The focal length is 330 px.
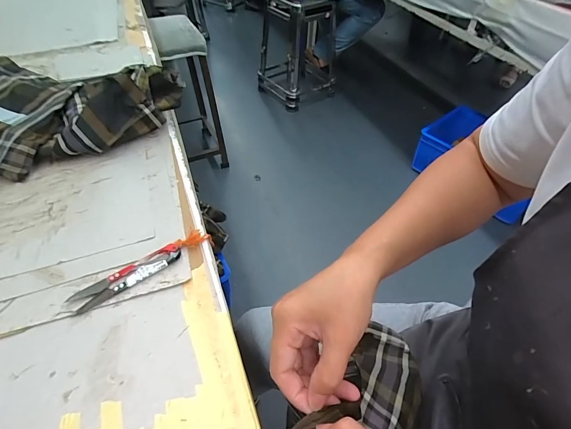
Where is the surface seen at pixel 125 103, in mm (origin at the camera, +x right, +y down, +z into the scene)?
(-206, -143, 431)

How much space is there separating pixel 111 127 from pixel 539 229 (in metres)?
0.462

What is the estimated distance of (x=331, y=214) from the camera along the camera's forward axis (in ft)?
5.275

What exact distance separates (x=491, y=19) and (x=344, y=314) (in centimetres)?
124.4

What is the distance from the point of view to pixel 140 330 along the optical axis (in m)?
0.291

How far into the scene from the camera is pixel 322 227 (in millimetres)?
1569

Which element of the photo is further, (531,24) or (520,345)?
(531,24)

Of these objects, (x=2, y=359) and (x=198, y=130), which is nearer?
(x=2, y=359)

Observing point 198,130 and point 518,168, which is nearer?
point 518,168

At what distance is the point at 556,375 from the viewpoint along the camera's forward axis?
0.637 feet

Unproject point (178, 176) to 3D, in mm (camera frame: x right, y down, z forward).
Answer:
(-134, -47, 417)

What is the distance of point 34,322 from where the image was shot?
29.6 centimetres

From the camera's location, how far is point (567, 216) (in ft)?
0.669

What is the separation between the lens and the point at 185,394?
10.11 inches

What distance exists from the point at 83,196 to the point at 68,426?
24.5 centimetres

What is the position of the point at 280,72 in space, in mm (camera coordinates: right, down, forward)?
(-28, -827, 1952)

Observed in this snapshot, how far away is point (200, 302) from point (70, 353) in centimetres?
11.0

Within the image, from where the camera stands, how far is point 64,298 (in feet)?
1.019

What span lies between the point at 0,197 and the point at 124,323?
251 millimetres

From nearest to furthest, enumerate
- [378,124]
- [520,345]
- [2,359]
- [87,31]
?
[520,345], [2,359], [87,31], [378,124]

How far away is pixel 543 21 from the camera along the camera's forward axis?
94.3 cm

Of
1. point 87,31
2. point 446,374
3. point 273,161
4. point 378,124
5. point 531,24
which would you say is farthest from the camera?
point 378,124

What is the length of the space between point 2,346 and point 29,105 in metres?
0.342
